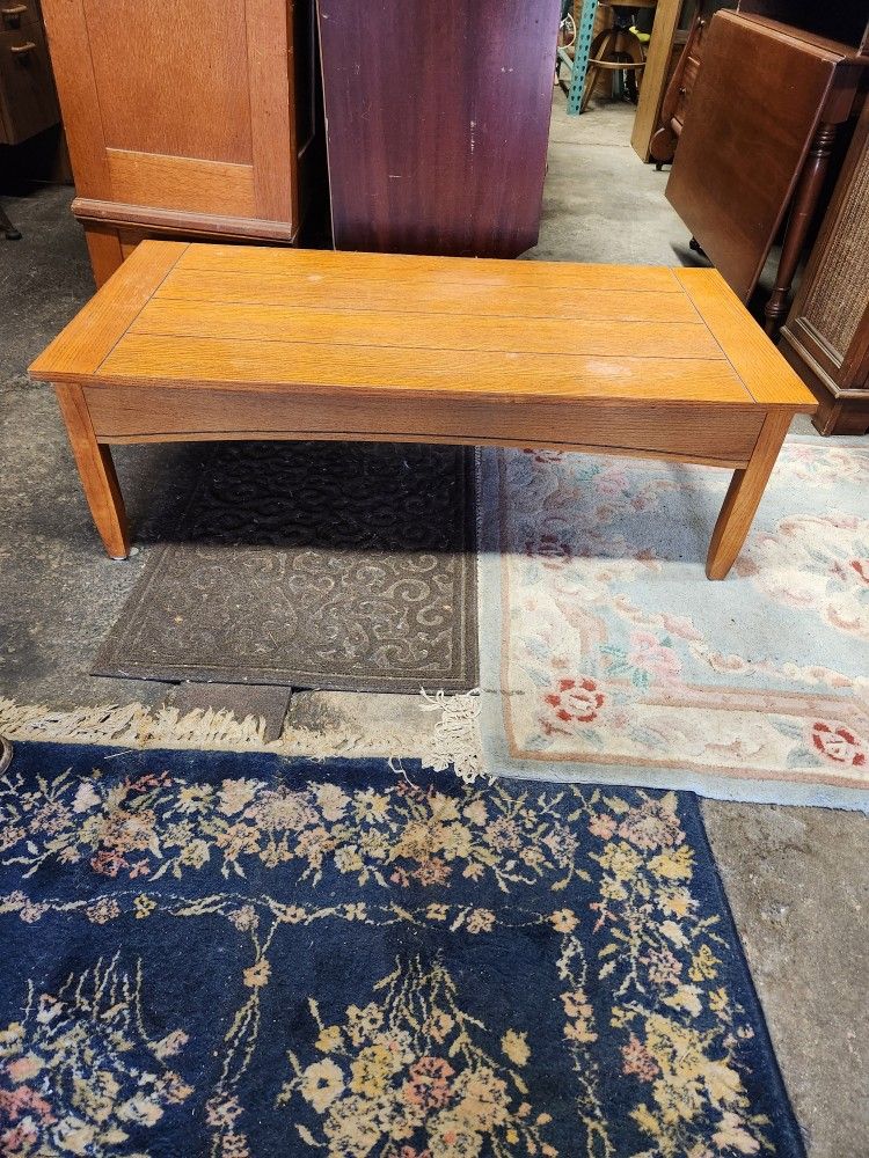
Prompt: Would a 2.8 centimeters slot accommodate the wooden table leg at pixel column 798, row 224 widthwise?
Response: no

Prompt: Which lies at the greater depth: the table apron or the wooden table leg at pixel column 798, row 224?
Response: the wooden table leg

Prompt: What is the length of the coffee table top at its widest or tallest, whichever is longer?
Response: 114 centimeters

Prompt: What does the table apron measure lengthwise?
Response: 103 centimeters

Prompt: What is the true 3D distance from the table apron at pixel column 426, row 419 to the brown scrolled doormat at pixel column 312, row 574?
Response: 36 centimeters

